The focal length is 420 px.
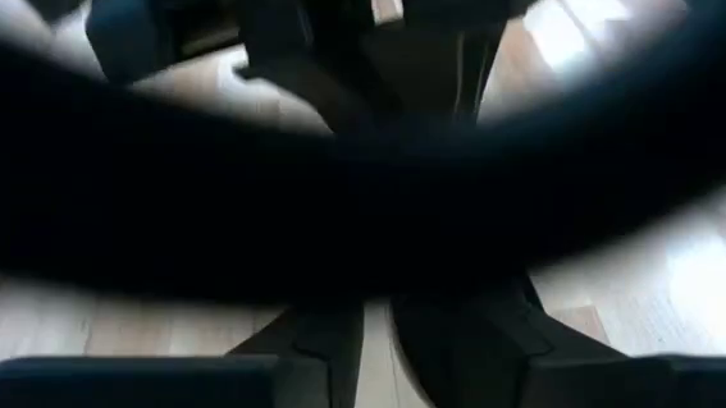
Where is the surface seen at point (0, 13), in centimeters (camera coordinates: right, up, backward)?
(-26.4, 13.9, -29.8)

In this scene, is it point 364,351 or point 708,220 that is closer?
point 364,351

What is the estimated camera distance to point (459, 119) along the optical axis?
124mm

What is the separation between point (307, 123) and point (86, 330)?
5.71 inches

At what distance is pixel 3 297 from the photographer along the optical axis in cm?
17.4

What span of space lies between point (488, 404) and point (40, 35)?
359mm

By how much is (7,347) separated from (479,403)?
0.185 m

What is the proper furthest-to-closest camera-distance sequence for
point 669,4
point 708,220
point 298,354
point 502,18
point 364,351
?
point 669,4, point 708,220, point 364,351, point 502,18, point 298,354

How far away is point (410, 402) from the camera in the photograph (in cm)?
15.3

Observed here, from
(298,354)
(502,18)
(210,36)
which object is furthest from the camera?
(210,36)

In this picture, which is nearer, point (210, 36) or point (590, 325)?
point (210, 36)

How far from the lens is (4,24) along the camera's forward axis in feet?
0.951

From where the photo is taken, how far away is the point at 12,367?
0.114 feet

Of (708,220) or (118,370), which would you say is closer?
(118,370)

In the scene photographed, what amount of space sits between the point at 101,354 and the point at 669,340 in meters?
0.227

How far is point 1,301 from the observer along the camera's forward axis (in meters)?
0.173

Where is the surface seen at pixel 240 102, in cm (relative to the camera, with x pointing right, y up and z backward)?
(-7.3, 6.0, -24.6)

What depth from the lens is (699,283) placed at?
7.17 inches

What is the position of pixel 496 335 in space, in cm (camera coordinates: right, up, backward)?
(2.1, -2.1, -6.7)

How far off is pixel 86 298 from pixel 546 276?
19.9 centimetres

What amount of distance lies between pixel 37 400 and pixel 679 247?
23.6 centimetres

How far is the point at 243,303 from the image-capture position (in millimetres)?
174

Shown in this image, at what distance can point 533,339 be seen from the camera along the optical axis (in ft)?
0.207
